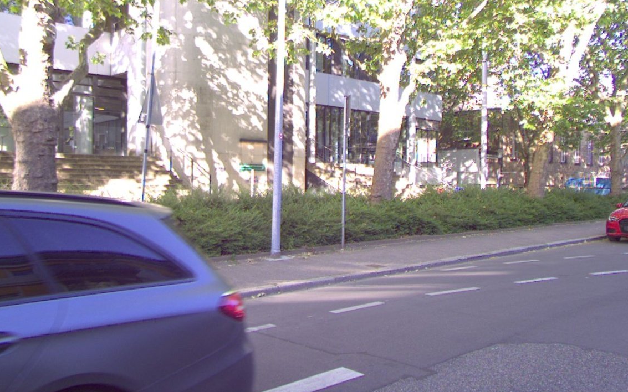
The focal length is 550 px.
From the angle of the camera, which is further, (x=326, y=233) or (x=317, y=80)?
(x=317, y=80)

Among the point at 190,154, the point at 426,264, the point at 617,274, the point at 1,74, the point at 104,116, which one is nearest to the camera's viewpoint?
the point at 1,74

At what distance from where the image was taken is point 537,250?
13637mm

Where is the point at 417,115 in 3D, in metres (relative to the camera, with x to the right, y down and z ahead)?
(6.65, -5.02, 36.34)

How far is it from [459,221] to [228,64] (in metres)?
9.66

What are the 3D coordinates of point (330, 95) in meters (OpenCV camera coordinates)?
(0.84, -5.35, 30.37)

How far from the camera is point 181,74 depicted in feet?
61.1

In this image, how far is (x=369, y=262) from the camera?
10.5 metres

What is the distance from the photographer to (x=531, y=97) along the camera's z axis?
18.1 meters

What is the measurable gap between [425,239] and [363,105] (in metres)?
19.4

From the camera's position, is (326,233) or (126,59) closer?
(326,233)

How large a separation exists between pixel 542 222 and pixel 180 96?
42.1ft

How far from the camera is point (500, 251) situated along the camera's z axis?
1289cm

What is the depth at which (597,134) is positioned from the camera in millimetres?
52292

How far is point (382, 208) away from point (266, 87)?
9.11 m

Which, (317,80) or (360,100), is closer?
(317,80)

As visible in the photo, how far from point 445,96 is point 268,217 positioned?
32.6 m

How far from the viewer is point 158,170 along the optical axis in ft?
57.2

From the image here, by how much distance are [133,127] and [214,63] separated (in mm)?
3880

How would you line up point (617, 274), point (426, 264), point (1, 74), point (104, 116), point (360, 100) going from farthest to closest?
point (360, 100) → point (104, 116) → point (426, 264) → point (617, 274) → point (1, 74)

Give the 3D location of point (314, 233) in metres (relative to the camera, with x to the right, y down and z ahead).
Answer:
(-0.02, 0.76, 11.70)

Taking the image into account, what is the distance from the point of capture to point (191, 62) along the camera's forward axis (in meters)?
18.7

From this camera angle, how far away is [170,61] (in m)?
18.6
